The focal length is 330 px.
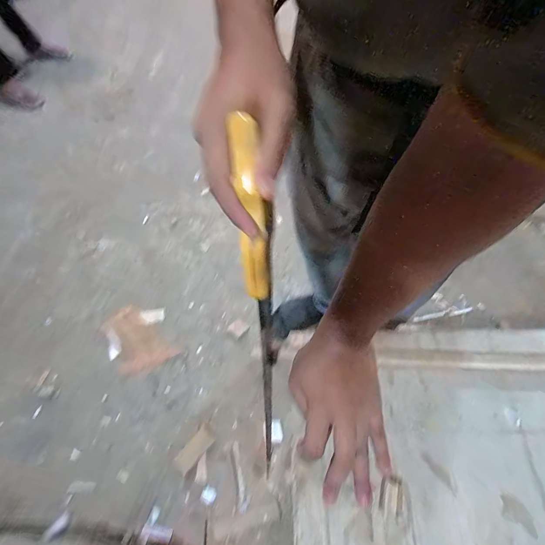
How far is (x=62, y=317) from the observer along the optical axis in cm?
118.7

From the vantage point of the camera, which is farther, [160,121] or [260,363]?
[160,121]

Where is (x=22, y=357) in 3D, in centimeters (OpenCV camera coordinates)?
(-84.5, 28.7, 111.6)

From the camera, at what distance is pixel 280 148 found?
231 mm

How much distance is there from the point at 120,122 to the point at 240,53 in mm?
1825

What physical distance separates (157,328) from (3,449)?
549 mm

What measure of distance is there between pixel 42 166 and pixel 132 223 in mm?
661

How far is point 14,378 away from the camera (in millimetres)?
1085

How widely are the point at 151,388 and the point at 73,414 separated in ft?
0.810

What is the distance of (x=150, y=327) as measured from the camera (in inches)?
45.91

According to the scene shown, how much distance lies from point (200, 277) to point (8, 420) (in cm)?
74.5

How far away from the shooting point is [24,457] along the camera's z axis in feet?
3.194

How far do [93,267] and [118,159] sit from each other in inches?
24.80

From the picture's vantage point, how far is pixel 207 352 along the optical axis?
1.120 metres

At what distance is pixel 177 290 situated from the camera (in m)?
1.234

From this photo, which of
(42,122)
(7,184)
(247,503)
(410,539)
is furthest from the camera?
(42,122)

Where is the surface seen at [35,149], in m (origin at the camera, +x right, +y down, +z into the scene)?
(-1.194, -0.619, 1.659)

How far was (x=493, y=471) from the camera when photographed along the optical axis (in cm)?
33.7

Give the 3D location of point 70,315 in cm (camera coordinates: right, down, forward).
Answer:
(-73.4, 15.6, 119.7)

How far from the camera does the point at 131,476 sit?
935 millimetres

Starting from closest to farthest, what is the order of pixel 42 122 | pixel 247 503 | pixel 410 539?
pixel 410 539, pixel 247 503, pixel 42 122

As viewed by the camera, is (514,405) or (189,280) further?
(189,280)

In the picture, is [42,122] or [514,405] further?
[42,122]
